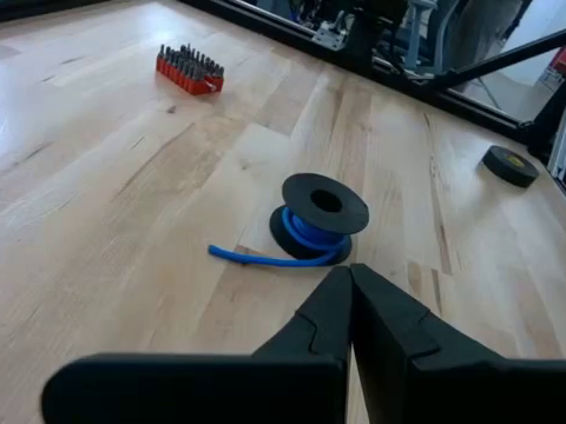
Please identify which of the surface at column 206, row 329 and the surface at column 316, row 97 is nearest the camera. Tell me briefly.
The surface at column 206, row 329.

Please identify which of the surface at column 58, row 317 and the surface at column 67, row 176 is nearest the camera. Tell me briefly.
The surface at column 58, row 317.

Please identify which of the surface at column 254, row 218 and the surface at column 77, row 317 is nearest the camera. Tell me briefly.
The surface at column 77, row 317.

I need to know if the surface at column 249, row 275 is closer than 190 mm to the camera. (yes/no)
No

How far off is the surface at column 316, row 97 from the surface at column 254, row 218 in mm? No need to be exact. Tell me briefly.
Looks like 291 mm.

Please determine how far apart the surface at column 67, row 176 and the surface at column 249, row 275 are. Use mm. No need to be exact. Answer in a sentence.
I'd say 144 mm.

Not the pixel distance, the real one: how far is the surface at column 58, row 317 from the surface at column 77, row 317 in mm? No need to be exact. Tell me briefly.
Straight line: 8 mm.

